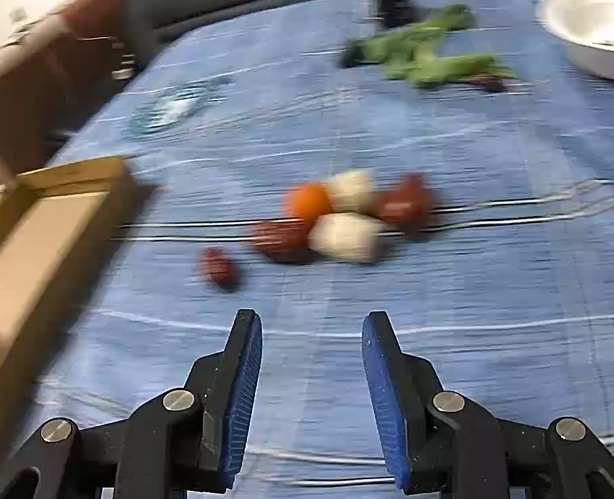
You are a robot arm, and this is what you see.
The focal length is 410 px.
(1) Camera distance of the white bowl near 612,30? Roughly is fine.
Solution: It's roughly 29 cm from the lens.
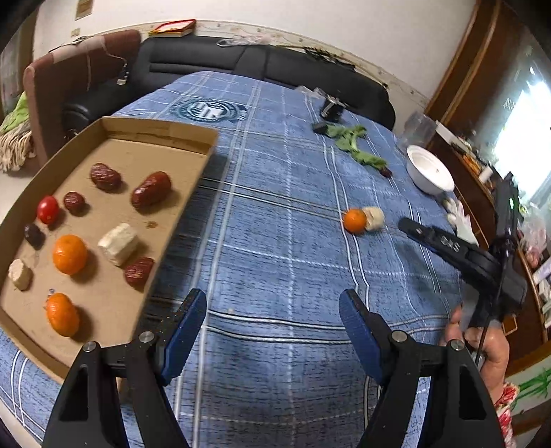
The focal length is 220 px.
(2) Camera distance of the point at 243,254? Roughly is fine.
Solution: It's roughly 20 cm from the lens.
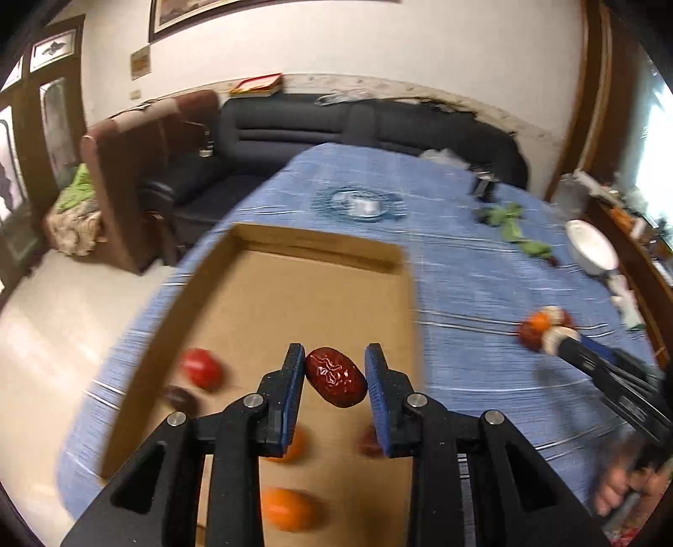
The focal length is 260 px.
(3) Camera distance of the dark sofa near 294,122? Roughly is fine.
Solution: It's roughly 118 cm from the lens.
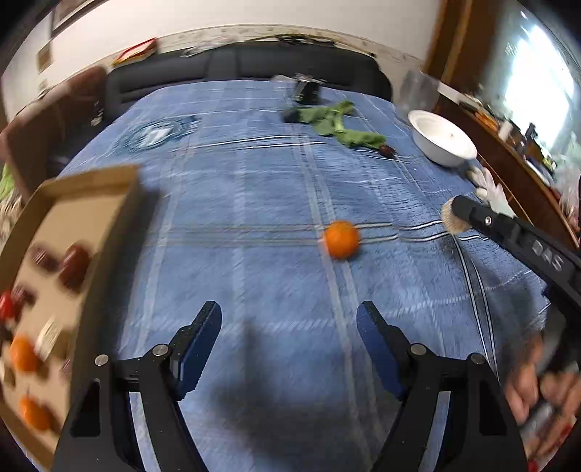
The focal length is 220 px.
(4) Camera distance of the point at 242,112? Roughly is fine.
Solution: It's roughly 34 cm from the lens.
